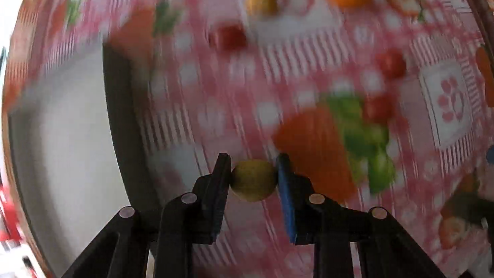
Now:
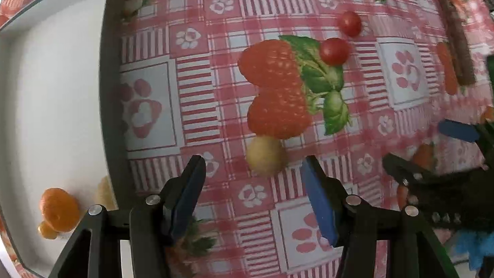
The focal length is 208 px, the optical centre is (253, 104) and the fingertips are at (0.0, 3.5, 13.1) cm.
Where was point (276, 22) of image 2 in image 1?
[310, 82]
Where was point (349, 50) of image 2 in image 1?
[393, 99]
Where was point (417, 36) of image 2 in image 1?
[458, 50]
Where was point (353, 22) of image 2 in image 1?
[395, 61]
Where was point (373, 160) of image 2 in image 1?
[417, 206]
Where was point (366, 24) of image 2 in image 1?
[408, 55]
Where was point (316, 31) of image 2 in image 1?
[356, 84]
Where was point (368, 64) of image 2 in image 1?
[413, 106]
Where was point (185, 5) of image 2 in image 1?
[198, 75]
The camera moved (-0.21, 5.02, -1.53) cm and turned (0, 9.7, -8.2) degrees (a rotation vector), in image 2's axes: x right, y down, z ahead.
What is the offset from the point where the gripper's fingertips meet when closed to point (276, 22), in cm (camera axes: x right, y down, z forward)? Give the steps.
Match in image 1: (310, 82)
Lens distortion: small
Corrected for the turn = (310, 82) rotated by (0, -9.7, 8.2) degrees = (276, 88)
Parallax in y = 88 - 22 = 66 px
Pixels from centre = 88 - 104 = -16 px
Depth = (focal length * move down - pixels from centre * move ahead) / parallax = (208 * 5.02 - (-16) * (-1.53)) / 66 = (1044.16 - 24.48) / 66 = 1019.68 / 66 = 15.4 cm
Right of the camera ≈ 1.9 cm
Down from the camera ≈ -6.5 cm
From the fingertips = (right, down, depth) - fingertips = (1.9, -6.5, 15.4) - (0.0, 3.5, 13.1) = (1.9, -10.0, 2.3) cm
Between the fingers? no
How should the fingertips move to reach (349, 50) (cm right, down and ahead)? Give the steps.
Match in image 1: (393, 99)
Lens distortion: too large to triangulate
Depth by eye ≈ 13.6 cm
Right of the camera ≈ 6.9 cm
Down from the camera ≈ -3.9 cm
From the fingertips = (right, down, depth) - fingertips = (6.9, -3.9, 13.6) - (0.0, 3.5, 13.1) = (6.9, -7.4, 0.5) cm
Between the fingers? no
